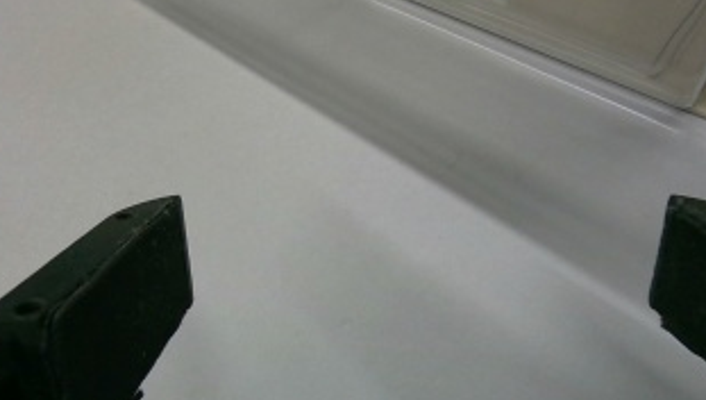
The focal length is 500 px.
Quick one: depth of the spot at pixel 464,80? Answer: 0.162 m, roughly.
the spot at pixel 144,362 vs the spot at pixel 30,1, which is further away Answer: The spot at pixel 30,1 lies farther out.
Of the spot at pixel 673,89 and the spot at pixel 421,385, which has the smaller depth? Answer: the spot at pixel 421,385
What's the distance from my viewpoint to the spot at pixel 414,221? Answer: About 0.137 m.
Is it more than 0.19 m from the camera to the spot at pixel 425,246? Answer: Nope
